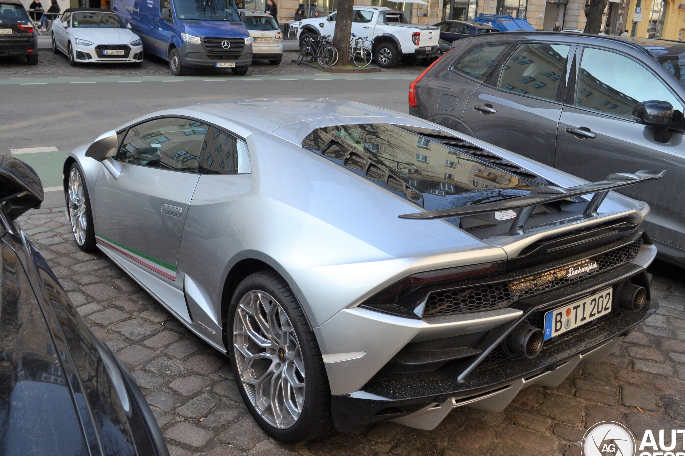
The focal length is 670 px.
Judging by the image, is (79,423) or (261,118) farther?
(261,118)

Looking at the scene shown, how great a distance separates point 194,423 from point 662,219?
10.9ft

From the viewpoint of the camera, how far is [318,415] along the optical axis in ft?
8.55

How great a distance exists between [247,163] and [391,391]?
131cm

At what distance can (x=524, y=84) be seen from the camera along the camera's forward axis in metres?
5.49

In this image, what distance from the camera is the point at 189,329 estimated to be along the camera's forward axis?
379 cm

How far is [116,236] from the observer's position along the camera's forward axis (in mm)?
4241

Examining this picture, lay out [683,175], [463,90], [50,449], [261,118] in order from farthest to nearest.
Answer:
[463,90] → [683,175] → [261,118] → [50,449]

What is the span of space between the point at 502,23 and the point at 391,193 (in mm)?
27557

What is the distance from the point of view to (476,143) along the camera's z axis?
378cm

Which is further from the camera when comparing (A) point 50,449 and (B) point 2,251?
(B) point 2,251

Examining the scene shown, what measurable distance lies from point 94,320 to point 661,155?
376cm

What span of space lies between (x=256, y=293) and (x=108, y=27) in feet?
56.5

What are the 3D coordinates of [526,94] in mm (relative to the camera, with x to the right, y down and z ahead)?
(1490, -1082, 5426)

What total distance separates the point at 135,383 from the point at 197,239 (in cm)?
121

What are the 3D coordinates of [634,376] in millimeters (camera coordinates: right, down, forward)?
(1571, 798, 3607)

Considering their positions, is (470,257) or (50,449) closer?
(50,449)

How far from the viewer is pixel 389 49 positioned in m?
23.0

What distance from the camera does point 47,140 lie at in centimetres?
882

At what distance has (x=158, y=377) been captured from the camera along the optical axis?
339cm

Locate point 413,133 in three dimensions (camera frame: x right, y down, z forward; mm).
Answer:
(382, -509, 3633)

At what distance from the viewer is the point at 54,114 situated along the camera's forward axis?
10.7 metres

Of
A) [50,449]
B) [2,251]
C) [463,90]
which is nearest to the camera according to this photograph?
[50,449]
